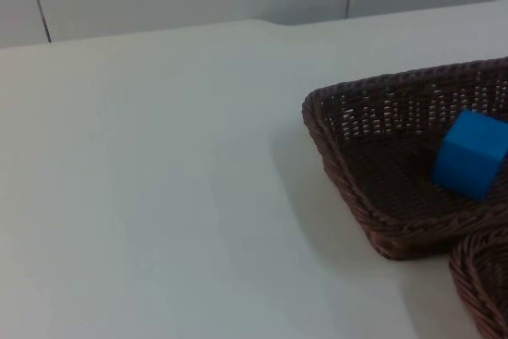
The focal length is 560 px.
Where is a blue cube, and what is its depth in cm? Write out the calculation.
Pixel: (469, 159)
Endpoints: (455, 191), (487, 117)
Apparent size = √((487 − 455)² + (191 − 117)²) = 81 px
Actual size ≈ 6.9 cm
Depth = focal length × actual size / apparent size = 560 × 6.9 / 81 = 47.7 cm
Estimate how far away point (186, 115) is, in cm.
62.9
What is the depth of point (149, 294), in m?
0.472
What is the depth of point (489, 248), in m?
0.422
